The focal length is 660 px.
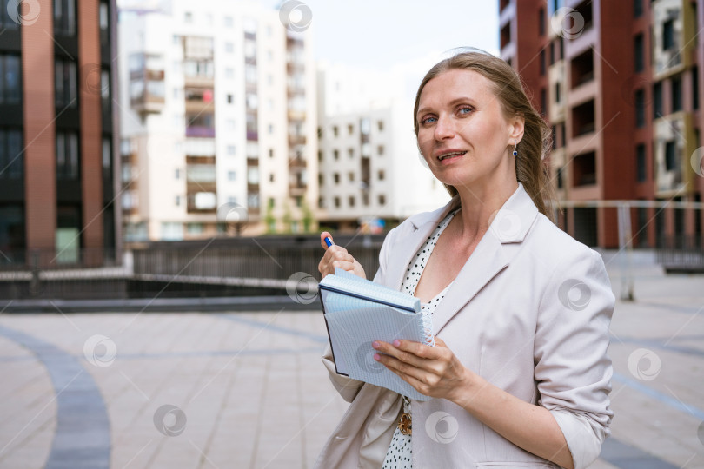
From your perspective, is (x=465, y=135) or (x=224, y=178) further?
(x=224, y=178)

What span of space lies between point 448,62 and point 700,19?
2852 cm

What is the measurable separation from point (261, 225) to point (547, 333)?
59.2 meters

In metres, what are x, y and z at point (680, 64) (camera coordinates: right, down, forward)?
(13.74, -7.11, 27.61)

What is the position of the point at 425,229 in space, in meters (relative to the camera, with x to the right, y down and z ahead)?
(0.22, -0.01, 1.97)

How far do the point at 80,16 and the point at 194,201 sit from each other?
31960 mm

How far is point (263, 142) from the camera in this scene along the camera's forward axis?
58844 mm

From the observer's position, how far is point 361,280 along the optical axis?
1.42 meters

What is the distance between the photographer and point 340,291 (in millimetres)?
1348

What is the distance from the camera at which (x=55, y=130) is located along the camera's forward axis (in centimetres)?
2603

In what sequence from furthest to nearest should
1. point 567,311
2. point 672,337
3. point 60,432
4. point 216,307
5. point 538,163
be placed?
point 216,307 > point 672,337 > point 60,432 > point 538,163 > point 567,311

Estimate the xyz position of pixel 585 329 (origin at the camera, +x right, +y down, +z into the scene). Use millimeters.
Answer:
(516, 210, 1458)

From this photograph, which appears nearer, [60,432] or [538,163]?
[538,163]

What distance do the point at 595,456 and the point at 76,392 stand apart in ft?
18.5

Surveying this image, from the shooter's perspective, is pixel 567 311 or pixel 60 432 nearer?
pixel 567 311

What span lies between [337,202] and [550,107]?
98.3ft

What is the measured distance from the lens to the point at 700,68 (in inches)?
1052

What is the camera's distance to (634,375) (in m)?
6.50

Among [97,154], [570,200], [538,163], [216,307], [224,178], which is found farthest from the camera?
[224,178]

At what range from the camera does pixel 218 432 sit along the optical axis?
4.89m

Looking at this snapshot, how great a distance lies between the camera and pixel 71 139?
2656 cm

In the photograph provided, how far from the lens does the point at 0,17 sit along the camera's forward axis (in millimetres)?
25141

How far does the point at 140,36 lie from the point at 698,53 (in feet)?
145
